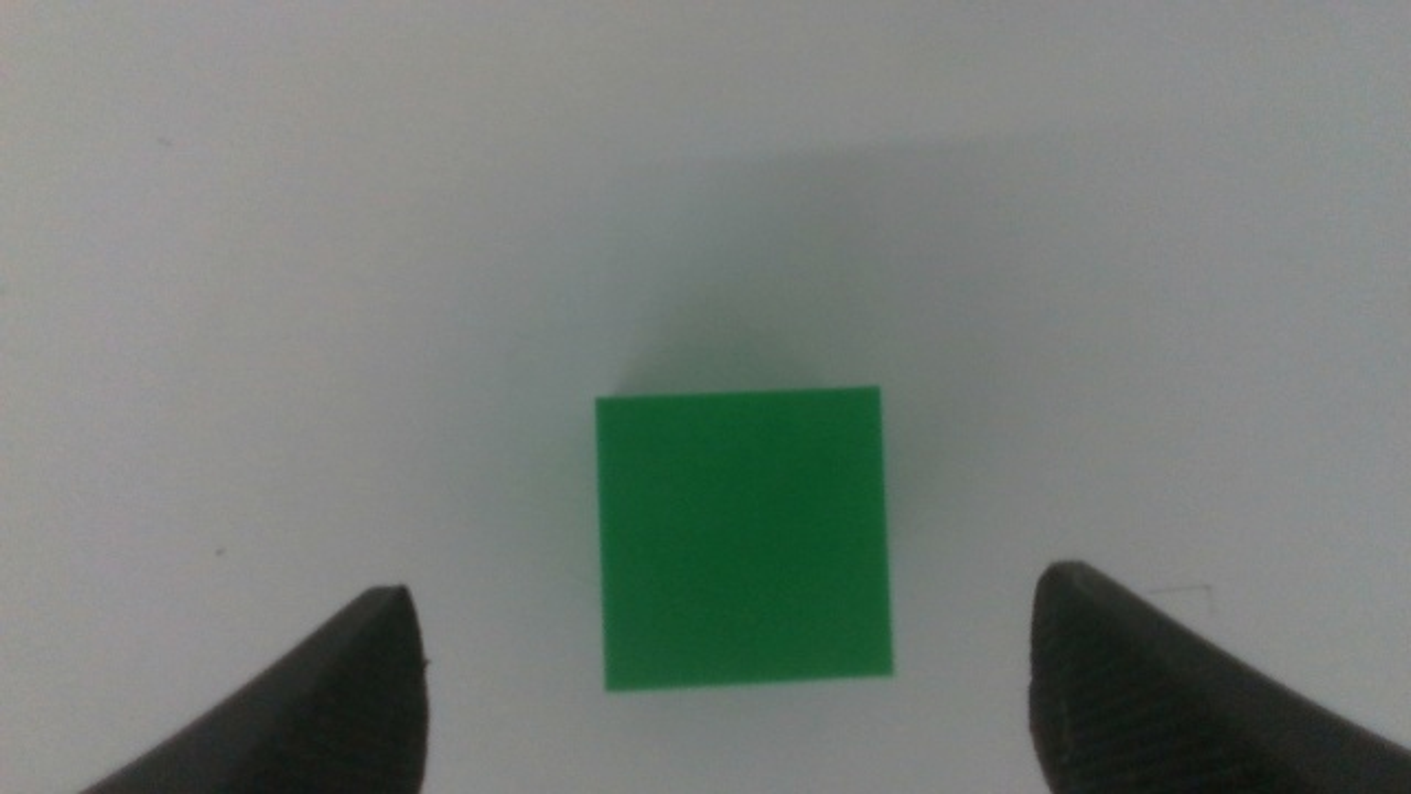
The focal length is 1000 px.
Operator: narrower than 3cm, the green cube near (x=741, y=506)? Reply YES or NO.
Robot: NO
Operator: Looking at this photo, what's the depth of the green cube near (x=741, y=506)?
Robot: 0.170m
